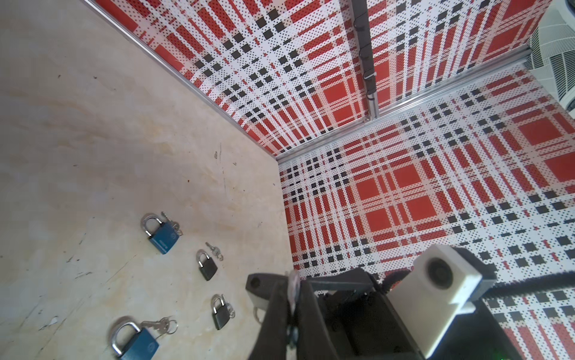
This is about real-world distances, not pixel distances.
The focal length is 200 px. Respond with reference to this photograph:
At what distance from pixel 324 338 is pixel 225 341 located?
17.36 inches

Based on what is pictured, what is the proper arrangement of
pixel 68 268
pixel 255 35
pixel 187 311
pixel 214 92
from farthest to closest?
pixel 214 92 > pixel 255 35 > pixel 187 311 > pixel 68 268

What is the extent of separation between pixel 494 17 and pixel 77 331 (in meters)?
1.046

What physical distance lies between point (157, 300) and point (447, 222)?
0.773 metres

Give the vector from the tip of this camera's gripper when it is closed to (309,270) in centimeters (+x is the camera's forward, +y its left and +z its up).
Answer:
(68.9, -7.0, -28.4)

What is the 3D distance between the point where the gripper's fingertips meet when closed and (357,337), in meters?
0.143

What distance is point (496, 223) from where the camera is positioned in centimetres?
59.0

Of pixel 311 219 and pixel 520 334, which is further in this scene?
pixel 311 219

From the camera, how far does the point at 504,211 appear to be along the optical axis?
0.589 meters

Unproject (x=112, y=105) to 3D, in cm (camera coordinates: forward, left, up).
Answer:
(34.4, 30.5, 11.4)

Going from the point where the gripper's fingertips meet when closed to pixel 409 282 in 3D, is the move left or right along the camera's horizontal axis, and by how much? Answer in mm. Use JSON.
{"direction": "right", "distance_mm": 108}

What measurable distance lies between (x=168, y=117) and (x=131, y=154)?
0.427 ft

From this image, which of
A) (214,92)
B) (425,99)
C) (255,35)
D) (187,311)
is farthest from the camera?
(425,99)

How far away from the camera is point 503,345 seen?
0.178 metres

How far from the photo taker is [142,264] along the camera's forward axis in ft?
1.018

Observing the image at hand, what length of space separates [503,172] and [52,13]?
3.527 feet

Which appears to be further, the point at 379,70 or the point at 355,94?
the point at 355,94

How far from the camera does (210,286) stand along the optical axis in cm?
40.4

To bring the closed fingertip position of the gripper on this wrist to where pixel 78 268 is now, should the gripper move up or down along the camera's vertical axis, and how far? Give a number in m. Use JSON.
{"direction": "down", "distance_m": 0.052}

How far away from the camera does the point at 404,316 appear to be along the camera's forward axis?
186 mm

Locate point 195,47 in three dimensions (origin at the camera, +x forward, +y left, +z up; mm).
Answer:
(514, 246, 309)

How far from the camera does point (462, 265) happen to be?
0.149 m

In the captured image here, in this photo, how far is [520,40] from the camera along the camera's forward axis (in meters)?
0.647

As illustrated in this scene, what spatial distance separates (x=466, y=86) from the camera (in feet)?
2.396

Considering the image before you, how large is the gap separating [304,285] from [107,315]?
0.318 meters

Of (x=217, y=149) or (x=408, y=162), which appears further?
(x=408, y=162)

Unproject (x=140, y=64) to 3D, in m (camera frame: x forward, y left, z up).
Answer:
(0.419, 0.315, 0.218)
